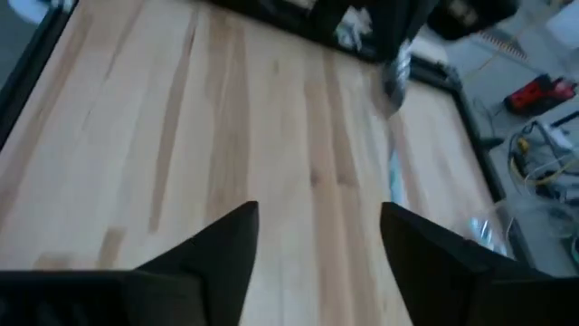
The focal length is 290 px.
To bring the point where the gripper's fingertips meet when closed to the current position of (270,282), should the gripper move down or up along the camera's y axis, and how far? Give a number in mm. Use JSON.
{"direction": "down", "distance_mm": 108}

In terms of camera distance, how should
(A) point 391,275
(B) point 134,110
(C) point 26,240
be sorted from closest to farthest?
1. (C) point 26,240
2. (B) point 134,110
3. (A) point 391,275

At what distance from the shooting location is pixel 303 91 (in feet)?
1.559

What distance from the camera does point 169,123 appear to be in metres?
0.346

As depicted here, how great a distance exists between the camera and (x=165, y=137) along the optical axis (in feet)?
1.103

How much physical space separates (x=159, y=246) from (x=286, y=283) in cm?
13.8

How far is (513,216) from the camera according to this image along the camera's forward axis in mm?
554

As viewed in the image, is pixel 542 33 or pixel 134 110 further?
pixel 542 33

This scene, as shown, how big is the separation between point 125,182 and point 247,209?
0.253 meters

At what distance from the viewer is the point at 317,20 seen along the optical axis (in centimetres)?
52.0

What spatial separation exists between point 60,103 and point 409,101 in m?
0.575

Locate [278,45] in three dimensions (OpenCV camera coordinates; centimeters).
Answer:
(-2.6, -20.4, 50.1)

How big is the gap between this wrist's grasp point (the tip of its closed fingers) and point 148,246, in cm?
23.4

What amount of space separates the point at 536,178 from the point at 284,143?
2.969 m

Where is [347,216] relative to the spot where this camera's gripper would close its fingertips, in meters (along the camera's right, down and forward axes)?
(0.064, 0.053, 0.291)

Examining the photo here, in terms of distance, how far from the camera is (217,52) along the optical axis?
1.415ft

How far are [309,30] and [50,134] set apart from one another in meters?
0.425

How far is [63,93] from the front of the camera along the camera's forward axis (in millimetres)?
307

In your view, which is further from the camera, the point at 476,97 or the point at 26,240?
the point at 476,97

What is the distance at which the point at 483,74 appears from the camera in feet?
10.122

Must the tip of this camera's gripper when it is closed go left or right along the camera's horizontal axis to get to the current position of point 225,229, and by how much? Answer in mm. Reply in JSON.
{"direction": "left", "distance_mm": 29}

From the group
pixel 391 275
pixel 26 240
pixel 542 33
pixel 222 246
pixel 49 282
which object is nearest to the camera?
pixel 49 282

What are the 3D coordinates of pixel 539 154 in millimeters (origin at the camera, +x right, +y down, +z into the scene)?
(2272, -95, 2670)

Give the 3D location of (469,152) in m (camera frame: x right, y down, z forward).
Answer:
(0.376, -0.026, 0.619)

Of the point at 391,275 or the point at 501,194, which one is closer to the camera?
the point at 391,275

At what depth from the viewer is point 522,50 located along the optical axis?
12.722 feet

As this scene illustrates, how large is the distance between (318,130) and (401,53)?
25.0cm
